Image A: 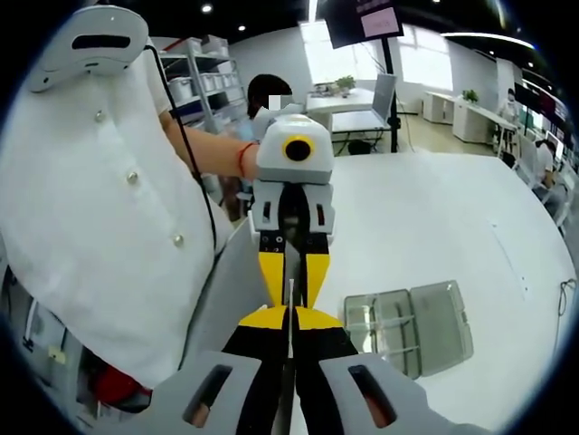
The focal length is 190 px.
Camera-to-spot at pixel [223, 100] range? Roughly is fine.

Approximately 239 cm.

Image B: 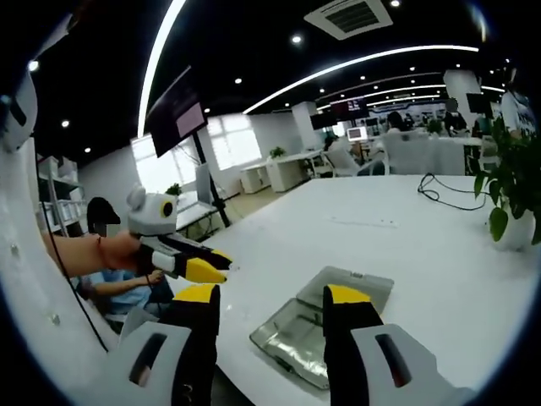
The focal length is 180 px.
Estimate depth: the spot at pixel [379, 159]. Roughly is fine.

Approximately 208 cm.

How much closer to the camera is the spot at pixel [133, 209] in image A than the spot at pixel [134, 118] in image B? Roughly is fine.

288 cm.

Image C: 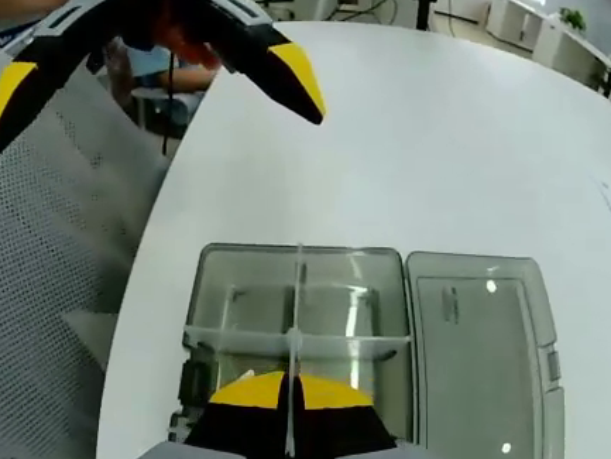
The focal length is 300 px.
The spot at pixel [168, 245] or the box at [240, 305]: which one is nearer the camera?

The box at [240, 305].

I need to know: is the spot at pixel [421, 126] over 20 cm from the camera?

Yes.

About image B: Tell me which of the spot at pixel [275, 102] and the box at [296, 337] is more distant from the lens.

The spot at pixel [275, 102].

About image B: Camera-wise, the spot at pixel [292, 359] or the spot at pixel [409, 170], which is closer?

The spot at pixel [292, 359].

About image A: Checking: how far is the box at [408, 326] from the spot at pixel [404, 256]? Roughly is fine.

Approximately 17 cm.

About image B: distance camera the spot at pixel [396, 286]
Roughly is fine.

Approximately 27 cm.

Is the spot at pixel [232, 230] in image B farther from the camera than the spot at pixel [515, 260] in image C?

Yes.

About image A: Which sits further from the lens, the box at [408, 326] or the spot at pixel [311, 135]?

The box at [408, 326].

